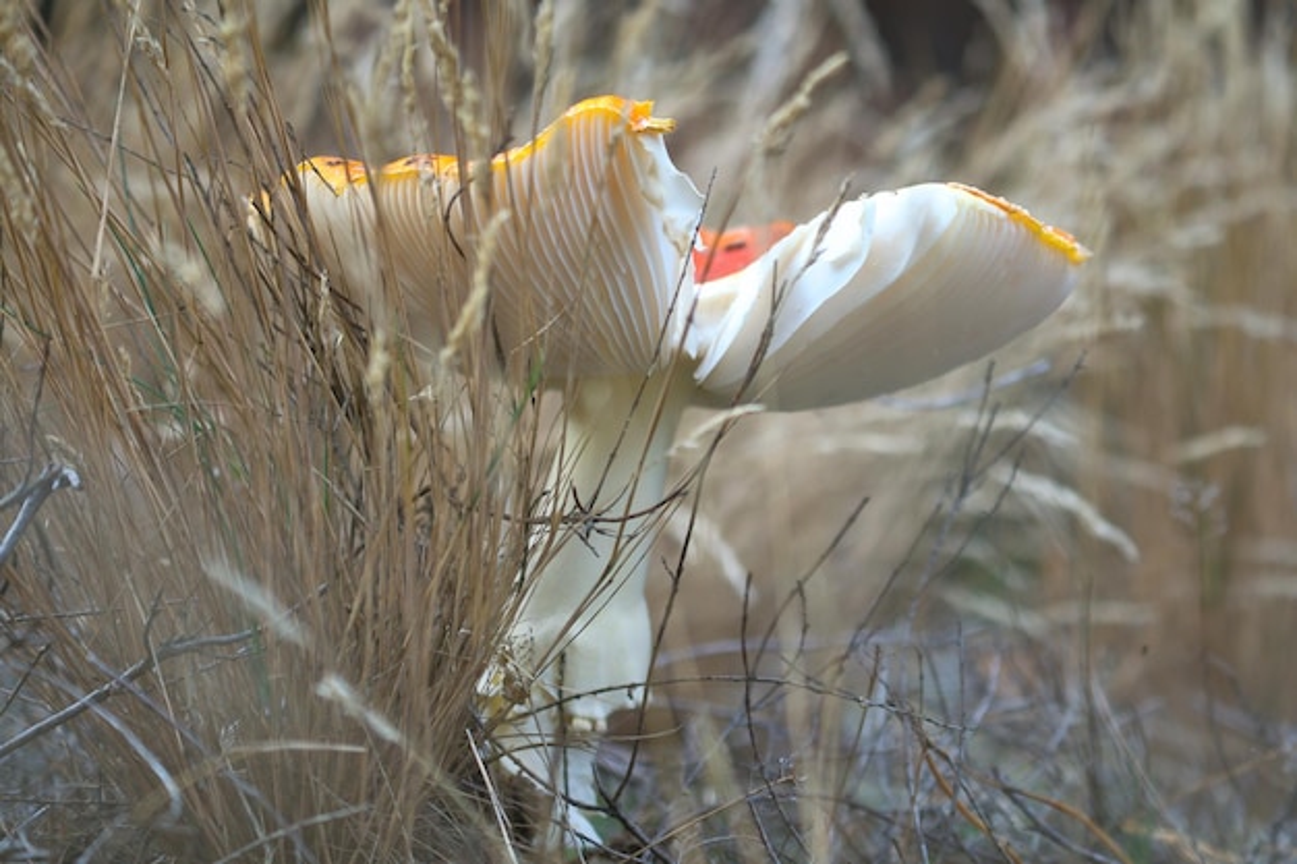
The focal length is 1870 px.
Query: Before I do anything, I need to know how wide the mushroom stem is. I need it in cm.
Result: 2.1 cm.
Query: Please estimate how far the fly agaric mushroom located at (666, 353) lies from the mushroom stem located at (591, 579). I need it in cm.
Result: 4.6 cm.
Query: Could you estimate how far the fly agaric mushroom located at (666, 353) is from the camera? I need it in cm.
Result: 35.9 cm.
